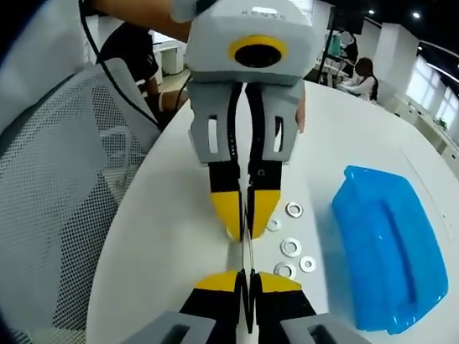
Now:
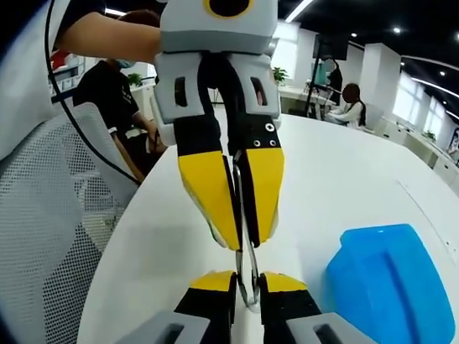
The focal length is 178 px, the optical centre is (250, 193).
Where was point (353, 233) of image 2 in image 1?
[356, 170]
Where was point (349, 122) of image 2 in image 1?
[360, 95]
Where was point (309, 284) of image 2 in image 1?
[318, 212]
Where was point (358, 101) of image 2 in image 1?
[371, 75]
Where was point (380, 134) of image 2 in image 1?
[391, 111]
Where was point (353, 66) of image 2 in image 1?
[368, 41]
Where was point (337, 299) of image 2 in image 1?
[343, 228]
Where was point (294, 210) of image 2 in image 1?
[305, 154]
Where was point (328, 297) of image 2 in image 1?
[334, 223]
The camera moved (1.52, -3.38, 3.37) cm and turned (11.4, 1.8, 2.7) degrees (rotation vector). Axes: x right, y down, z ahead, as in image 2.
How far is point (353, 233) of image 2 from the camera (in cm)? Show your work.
In image 1: (356, 170)
Lens distortion: too large to triangulate
Depth by eye ≈ 13.8 cm
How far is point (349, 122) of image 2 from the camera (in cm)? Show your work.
In image 1: (360, 95)
Lens distortion: too large to triangulate
Depth by eye ≈ 186.4 cm
